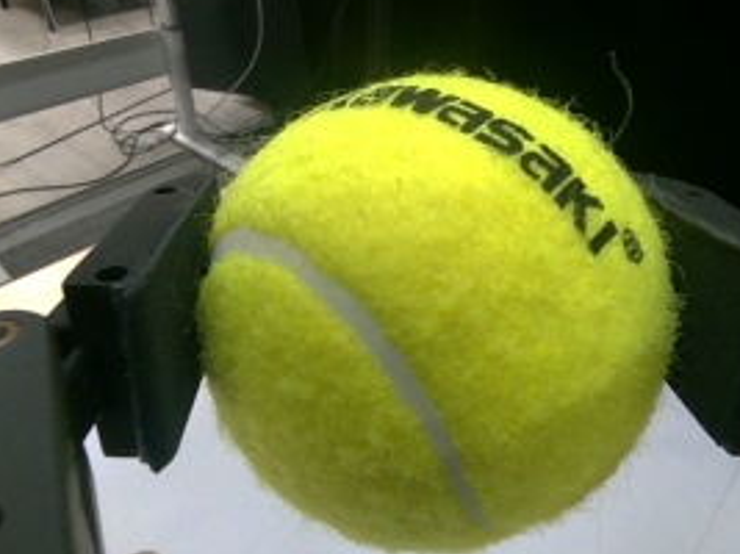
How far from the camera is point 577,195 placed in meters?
0.06

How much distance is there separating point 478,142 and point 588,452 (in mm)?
35

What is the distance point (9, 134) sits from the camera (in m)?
2.14

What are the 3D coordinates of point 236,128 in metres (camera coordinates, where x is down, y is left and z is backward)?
(-0.537, 0.479, -2.176)

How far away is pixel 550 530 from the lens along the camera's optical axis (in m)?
0.31

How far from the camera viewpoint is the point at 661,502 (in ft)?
1.05

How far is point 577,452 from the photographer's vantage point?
0.06 metres

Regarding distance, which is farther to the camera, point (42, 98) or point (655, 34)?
point (42, 98)

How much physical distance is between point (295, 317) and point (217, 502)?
0.29 metres

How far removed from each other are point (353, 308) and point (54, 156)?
89.60 inches

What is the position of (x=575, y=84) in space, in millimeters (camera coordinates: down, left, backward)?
(-409, -436, -1256)

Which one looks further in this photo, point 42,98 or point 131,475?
point 42,98

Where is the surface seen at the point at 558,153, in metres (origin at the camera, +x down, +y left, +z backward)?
(-0.012, -0.019, -0.060)

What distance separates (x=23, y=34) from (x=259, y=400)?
356.0cm

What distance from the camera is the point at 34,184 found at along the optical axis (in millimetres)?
1875

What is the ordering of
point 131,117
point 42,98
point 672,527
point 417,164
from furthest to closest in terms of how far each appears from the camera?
point 131,117, point 42,98, point 672,527, point 417,164

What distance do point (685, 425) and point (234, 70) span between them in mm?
1993

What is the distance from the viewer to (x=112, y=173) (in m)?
1.95

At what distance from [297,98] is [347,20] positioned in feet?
1.22

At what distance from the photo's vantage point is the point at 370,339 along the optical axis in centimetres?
5.7

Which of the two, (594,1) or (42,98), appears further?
(42,98)

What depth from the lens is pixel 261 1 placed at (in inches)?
71.68

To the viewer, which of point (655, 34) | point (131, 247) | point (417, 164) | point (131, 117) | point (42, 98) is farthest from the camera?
point (131, 117)
